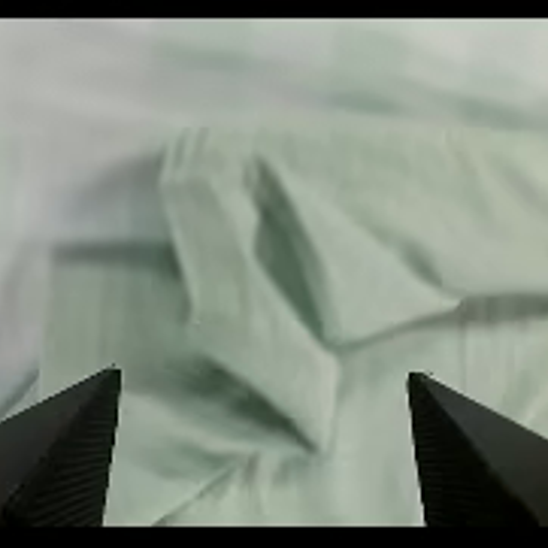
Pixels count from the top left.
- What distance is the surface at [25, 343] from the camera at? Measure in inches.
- About 9.2 inches.
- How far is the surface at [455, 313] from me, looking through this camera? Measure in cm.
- Maybe 33.7 centimetres.
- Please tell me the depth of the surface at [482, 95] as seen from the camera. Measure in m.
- That's 0.337 metres.
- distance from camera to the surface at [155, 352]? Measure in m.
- Depth: 0.259 metres.
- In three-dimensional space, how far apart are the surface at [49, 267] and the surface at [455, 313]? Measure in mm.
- 187 millimetres
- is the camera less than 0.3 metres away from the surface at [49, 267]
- Yes.
